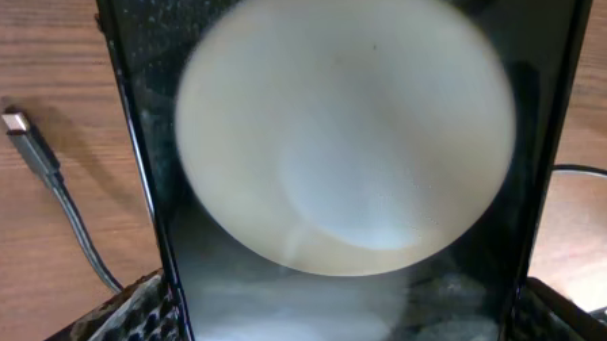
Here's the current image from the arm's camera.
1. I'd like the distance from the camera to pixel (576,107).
10.1 inches
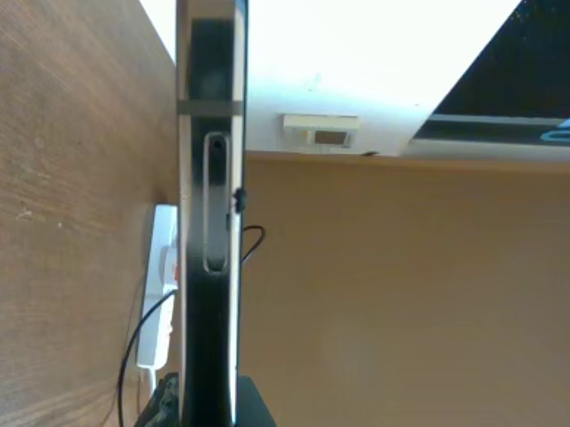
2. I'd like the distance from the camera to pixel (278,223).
40.2 inches
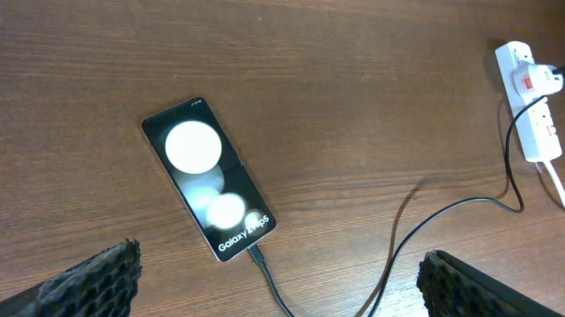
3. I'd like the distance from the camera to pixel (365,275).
14.1 inches
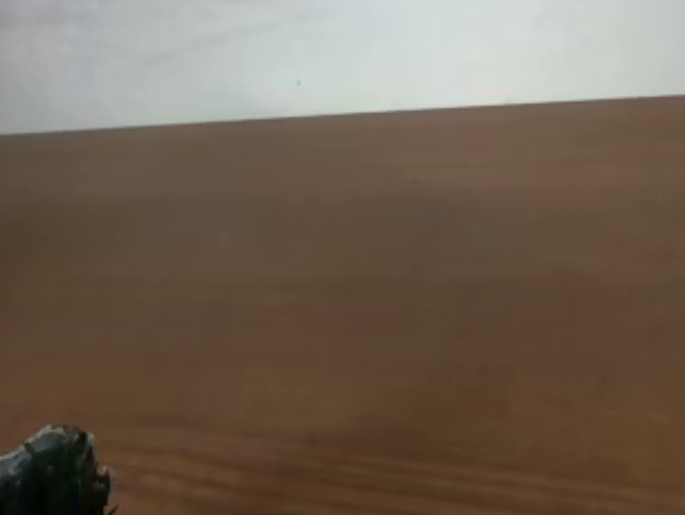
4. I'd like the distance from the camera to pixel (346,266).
18.2 inches
